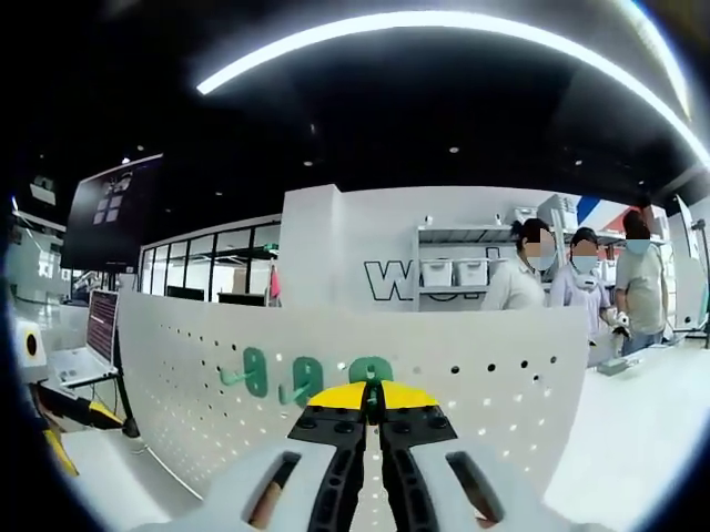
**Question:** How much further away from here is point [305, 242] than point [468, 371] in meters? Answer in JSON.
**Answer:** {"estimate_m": 2.62}

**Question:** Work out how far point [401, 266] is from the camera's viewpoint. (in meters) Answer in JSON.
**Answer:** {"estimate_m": 2.65}

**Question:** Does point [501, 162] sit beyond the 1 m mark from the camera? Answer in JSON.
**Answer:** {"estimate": true}

